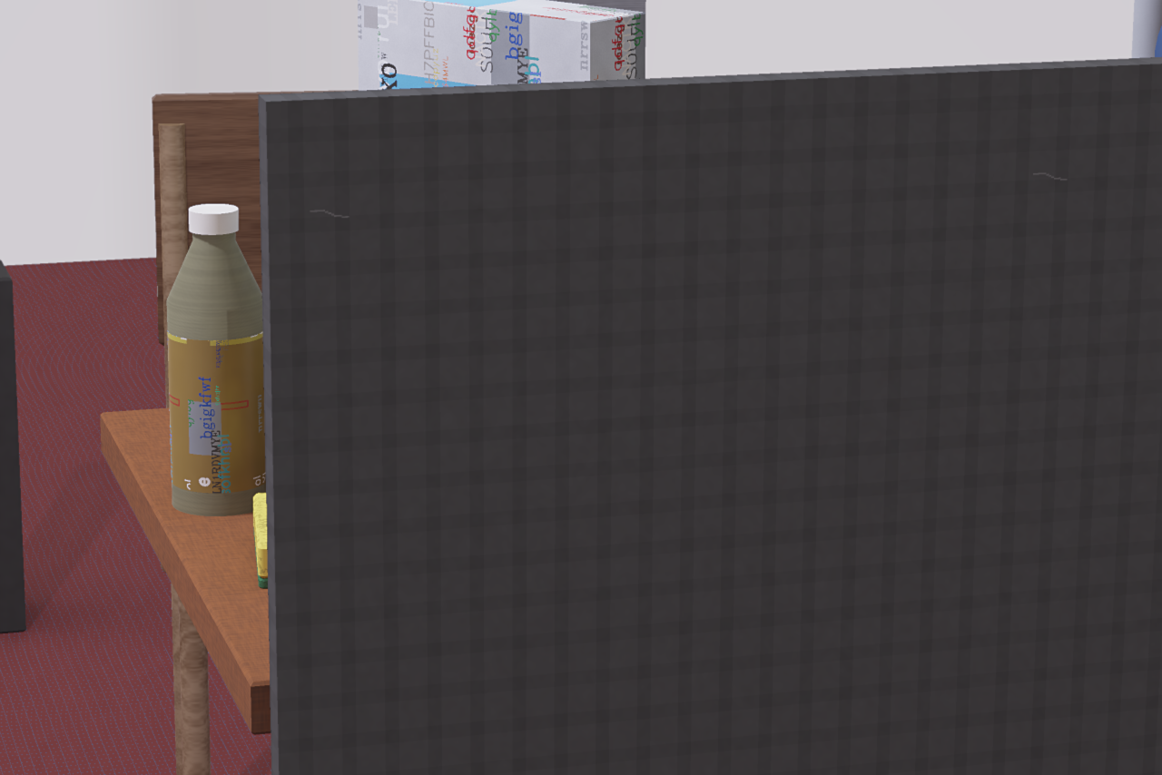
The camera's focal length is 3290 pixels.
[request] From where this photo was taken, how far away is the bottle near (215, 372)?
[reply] It's 2.00 metres away.
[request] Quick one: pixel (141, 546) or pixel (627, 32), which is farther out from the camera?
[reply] Pixel (141, 546) is farther.
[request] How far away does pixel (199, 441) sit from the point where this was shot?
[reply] Approximately 2.02 metres.
